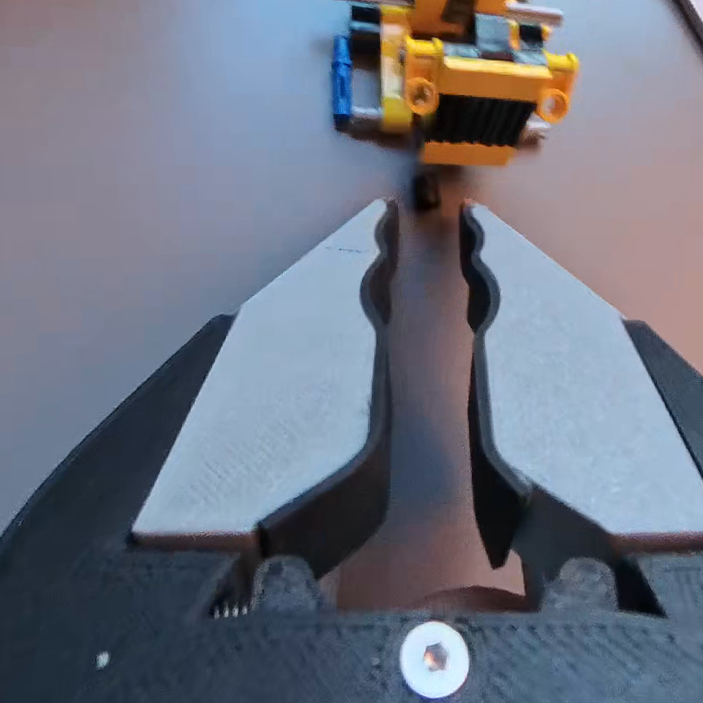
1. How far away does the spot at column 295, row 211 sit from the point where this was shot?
Estimated at 5.9 inches.
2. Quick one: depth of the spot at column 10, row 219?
I'd say 5.7 inches.
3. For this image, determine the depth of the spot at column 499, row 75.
Close to 4.5 inches.
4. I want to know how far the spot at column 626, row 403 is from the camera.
I'd estimate 3.0 inches.
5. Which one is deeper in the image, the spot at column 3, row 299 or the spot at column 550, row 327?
The spot at column 3, row 299 is the farther one.
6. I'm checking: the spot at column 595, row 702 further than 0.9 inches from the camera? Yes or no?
yes
